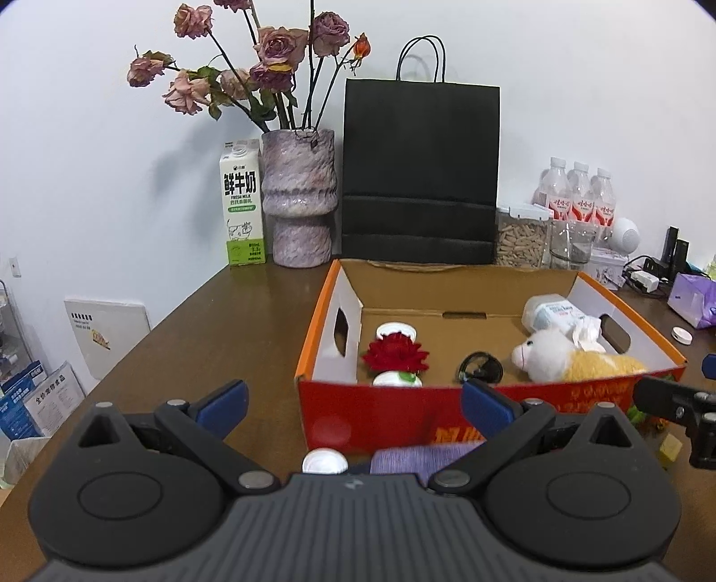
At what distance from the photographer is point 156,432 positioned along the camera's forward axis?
80 millimetres

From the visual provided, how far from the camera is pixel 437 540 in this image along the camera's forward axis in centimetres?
4.3

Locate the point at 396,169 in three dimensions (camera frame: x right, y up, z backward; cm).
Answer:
(6.4, 20.7, -50.0)

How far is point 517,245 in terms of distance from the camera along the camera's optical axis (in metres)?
0.527

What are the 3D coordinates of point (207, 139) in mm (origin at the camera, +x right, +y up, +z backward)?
(-317, 343, -605)

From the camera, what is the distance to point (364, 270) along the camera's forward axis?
1.301 feet

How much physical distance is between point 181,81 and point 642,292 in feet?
2.931

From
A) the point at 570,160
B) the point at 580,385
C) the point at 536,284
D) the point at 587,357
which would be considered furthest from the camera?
the point at 570,160

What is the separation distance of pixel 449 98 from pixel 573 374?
17.27 inches

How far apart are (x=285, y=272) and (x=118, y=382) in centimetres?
34.0

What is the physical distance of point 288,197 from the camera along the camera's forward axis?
1.700 feet

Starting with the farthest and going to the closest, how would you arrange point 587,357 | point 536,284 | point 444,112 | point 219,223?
point 219,223 → point 444,112 → point 536,284 → point 587,357

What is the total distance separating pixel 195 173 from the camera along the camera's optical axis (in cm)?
63.9

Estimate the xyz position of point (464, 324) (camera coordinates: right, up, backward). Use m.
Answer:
(0.133, -0.030, -0.395)

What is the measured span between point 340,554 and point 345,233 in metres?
0.528

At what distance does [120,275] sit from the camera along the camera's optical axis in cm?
77.0

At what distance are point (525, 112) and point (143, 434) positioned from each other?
717mm

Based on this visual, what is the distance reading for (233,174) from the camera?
535 millimetres

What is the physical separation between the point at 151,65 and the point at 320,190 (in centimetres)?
38.0

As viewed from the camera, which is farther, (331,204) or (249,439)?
(331,204)

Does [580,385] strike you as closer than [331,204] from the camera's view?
Yes

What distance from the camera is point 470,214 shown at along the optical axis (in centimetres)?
50.9

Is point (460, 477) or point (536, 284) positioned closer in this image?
point (460, 477)
